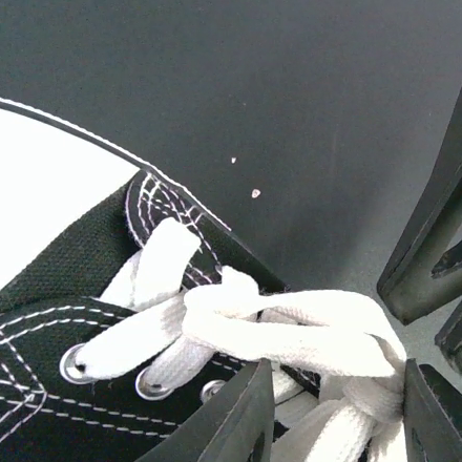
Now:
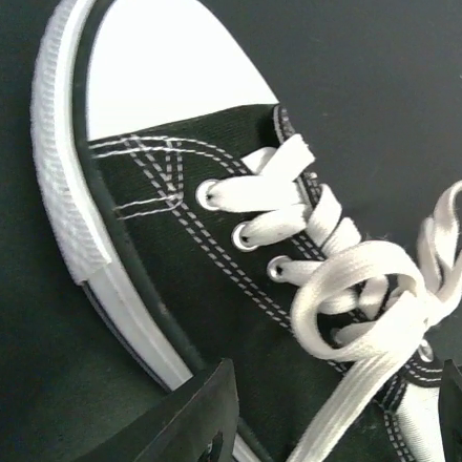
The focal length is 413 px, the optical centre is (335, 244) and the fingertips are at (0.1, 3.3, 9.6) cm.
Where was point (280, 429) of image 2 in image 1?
out of view
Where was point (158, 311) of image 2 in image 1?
out of view
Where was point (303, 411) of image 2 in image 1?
out of view
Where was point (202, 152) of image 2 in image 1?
[39, 326]
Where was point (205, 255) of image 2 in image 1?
[114, 433]
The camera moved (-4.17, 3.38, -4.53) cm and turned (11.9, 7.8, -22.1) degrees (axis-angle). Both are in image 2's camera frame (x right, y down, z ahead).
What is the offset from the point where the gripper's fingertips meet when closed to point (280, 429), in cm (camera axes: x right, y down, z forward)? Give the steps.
Same point in image 1: out of view, so can't triangulate
Depth ≈ 13.0 cm
Right of the camera = (x - centre x) * depth / focal length = (280 - 335) * 13.0 / 413 = -1.7 cm
Down from the camera = (y - centre y) * depth / focal length = (429 - 244) * 13.0 / 413 = 5.8 cm
Offset = (right, down, depth) - fingertips = (-1.7, 5.8, 13.0) - (0.1, 3.3, 9.6) = (-1.8, 2.5, 3.4) cm
Between the fingers? no
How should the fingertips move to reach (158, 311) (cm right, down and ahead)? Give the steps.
Same point in image 1: out of view, so can't triangulate
Depth ≈ 11.4 cm
Right of the camera = (x - centre x) * depth / focal length = (158 - 335) * 11.4 / 413 = -4.9 cm
Down from the camera = (y - centre y) * depth / focal length = (311 - 244) * 11.4 / 413 = 1.8 cm
Offset = (right, down, depth) - fingertips = (-4.9, 1.8, 11.4) - (0.1, 3.3, 9.6) = (-5.0, -1.5, 1.8) cm
Between the fingers? no
